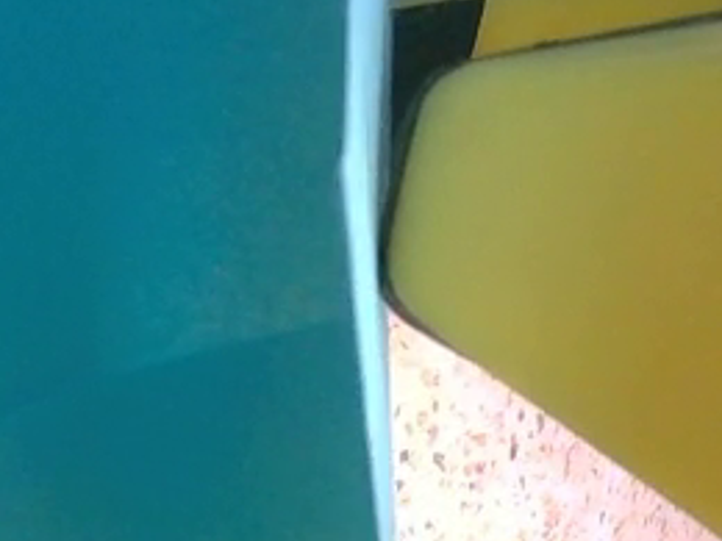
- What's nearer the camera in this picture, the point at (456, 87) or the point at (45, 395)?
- the point at (456, 87)
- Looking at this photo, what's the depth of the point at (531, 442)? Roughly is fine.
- 183 mm
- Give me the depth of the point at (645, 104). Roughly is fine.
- 59 mm
